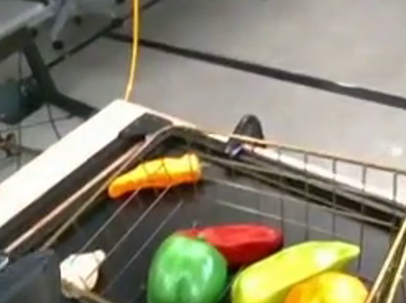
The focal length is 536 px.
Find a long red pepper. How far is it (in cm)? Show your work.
Position in the image: (232, 239)
Endpoints: (231, 225), (235, 267)
Apparent span = sqrt((235 - 231)^2 + (267 - 225)^2) = 42 px
Physical span ≈ 4.5 cm
Depth = focal length * physical span / apparent span = 536 * 4.5 / 42 = 57.4 cm
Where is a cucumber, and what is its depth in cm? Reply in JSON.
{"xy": [293, 267], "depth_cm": 49.7}
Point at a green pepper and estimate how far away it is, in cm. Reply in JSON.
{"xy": [188, 279], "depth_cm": 49.6}
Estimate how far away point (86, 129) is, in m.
0.859
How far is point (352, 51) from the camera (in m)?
2.471
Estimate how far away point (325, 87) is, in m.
2.302
